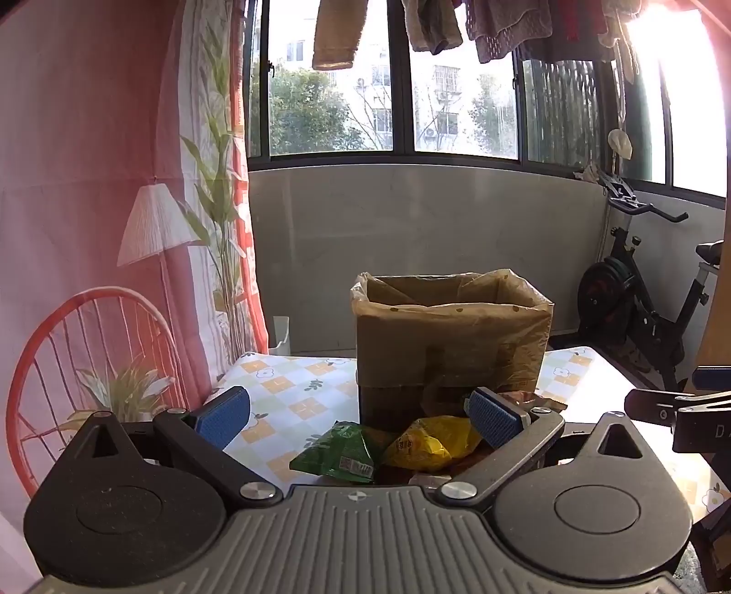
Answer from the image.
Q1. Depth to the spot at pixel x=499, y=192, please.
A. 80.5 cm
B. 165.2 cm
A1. B.

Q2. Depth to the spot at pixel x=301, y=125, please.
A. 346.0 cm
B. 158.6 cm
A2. B.

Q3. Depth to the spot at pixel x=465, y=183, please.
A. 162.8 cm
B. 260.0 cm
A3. A.

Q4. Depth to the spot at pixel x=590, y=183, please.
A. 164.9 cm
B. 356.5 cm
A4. A.

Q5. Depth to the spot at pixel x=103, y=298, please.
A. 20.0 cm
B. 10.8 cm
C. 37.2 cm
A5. C.

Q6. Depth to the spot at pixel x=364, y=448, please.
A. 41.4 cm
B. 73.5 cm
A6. A.

